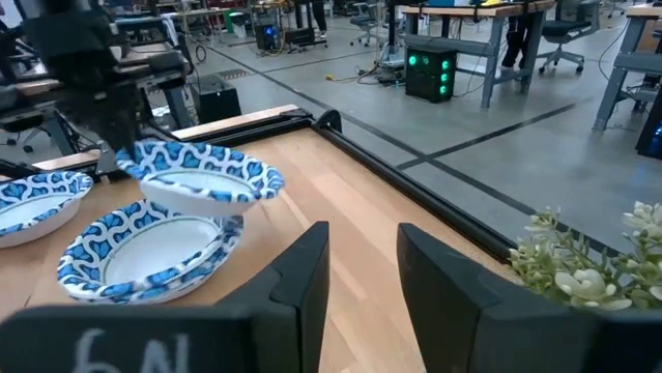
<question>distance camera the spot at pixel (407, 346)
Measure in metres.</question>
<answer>Maybe 0.288 m.</answer>
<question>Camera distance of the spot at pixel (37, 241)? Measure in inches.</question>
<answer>Around 18.6 in.</answer>
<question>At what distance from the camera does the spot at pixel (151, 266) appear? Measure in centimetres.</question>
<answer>About 38.5 cm.</answer>
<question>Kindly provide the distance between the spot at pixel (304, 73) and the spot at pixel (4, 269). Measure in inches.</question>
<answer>About 187.2 in.</answer>
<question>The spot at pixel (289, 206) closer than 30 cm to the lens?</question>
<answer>nope</answer>
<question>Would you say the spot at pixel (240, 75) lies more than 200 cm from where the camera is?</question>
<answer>yep</answer>
